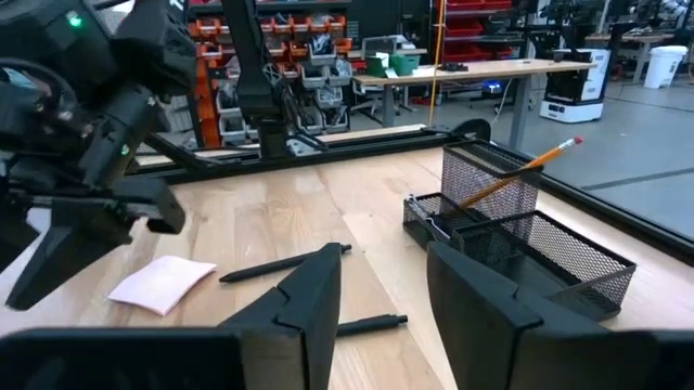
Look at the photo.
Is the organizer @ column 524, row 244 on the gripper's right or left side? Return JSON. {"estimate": "right"}
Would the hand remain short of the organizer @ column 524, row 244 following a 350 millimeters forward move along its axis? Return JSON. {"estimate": false}
